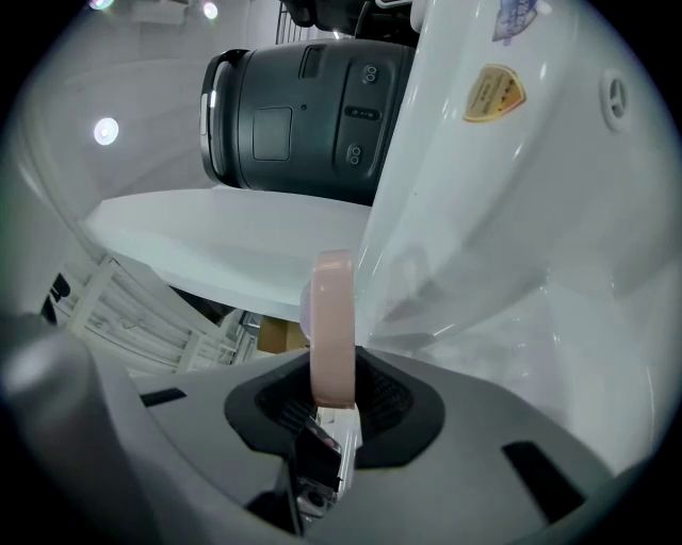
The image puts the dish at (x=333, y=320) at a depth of 8.8 centimetres.
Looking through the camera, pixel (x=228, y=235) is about 30.6 centimetres away.
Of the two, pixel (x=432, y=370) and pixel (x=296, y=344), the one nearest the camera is pixel (x=432, y=370).
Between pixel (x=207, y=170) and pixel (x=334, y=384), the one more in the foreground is pixel (x=334, y=384).
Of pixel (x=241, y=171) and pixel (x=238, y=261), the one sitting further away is pixel (x=241, y=171).
